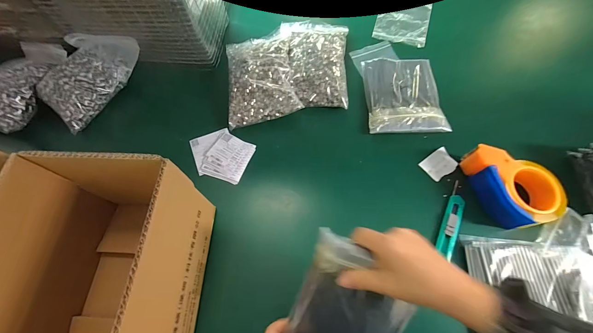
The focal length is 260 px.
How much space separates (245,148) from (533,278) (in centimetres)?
50.2

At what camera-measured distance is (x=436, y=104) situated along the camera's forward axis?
53.1 centimetres

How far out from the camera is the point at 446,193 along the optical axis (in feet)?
1.525

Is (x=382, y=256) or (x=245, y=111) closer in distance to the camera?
(x=382, y=256)

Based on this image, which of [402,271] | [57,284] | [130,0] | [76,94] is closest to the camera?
[402,271]

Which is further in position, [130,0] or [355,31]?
[355,31]

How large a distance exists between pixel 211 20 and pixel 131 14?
148mm

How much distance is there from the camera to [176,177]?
305 millimetres

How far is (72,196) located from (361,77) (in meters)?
0.549

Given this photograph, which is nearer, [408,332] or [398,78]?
[408,332]

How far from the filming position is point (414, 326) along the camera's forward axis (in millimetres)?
413

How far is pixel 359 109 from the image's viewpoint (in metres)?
0.536

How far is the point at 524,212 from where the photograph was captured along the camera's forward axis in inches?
15.50

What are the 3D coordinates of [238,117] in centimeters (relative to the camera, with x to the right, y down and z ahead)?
(-11.4, -9.7, 51.4)

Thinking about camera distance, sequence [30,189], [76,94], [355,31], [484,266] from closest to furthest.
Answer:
1. [30,189]
2. [484,266]
3. [76,94]
4. [355,31]

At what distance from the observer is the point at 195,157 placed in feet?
1.649

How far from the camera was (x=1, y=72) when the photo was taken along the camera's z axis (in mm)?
514

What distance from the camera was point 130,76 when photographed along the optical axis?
0.553m

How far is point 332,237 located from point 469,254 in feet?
0.872

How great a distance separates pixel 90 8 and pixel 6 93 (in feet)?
0.739

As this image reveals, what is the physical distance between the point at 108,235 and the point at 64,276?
0.256 feet

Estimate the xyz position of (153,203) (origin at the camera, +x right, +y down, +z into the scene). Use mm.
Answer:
(-145, 37, 266)

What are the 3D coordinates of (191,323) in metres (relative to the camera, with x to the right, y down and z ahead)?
(-0.145, 0.218, 0.365)
